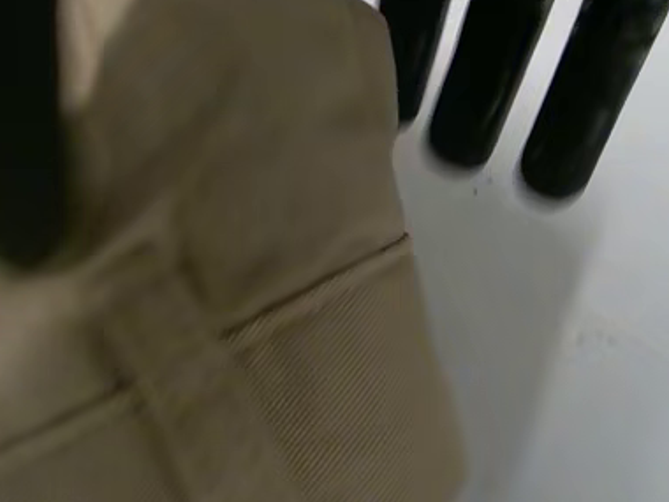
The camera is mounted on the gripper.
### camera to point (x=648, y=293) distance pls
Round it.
About 31 centimetres from the camera.

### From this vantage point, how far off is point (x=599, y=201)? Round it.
Roughly 33 centimetres from the viewpoint.

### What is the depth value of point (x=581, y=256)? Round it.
Point (x=581, y=256) sits about 32 centimetres away.

